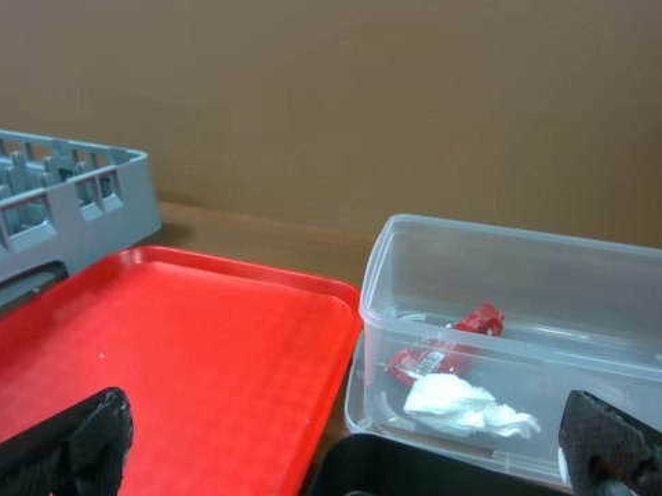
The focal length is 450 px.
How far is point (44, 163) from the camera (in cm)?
60.9
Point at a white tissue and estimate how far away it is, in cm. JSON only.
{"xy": [450, 405], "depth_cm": 29.5}
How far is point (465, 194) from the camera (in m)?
0.589
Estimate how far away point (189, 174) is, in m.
0.679
